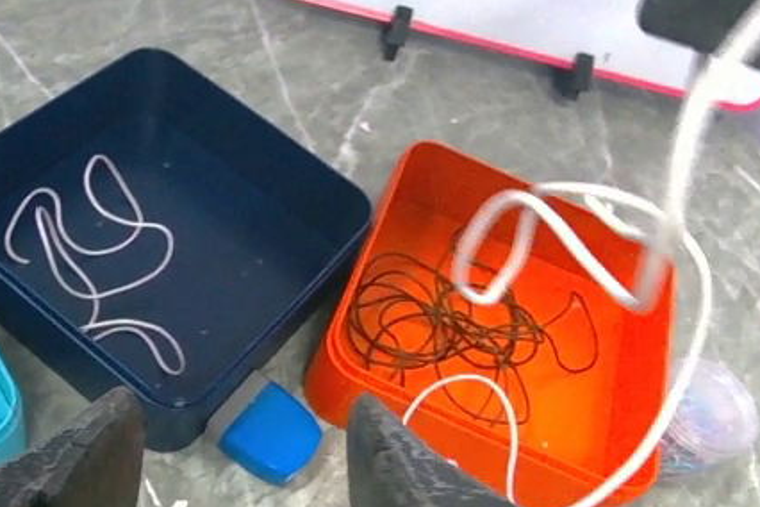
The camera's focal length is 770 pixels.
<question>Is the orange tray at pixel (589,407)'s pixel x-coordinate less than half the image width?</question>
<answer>No</answer>
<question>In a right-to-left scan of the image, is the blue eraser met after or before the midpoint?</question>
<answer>After</answer>
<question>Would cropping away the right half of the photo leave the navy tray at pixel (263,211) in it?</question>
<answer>Yes</answer>
